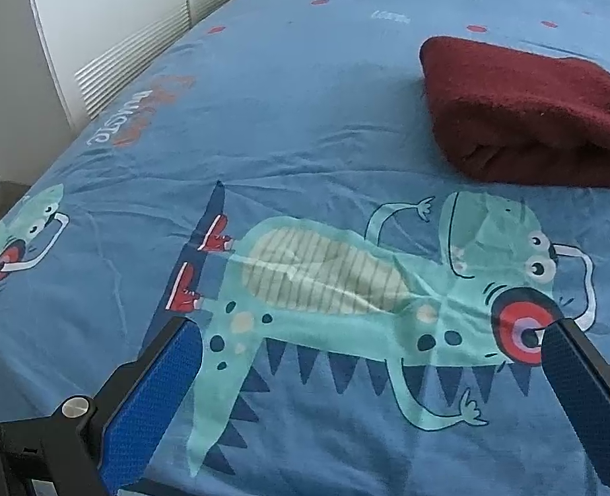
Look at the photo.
Which one is closer up, the point at (x=191, y=281) or the point at (x=329, y=140)? The point at (x=191, y=281)
Give me the range from the camera to the point at (x=290, y=335). 240 mm
What distance is the point at (x=240, y=212) from the camera at? 315 mm
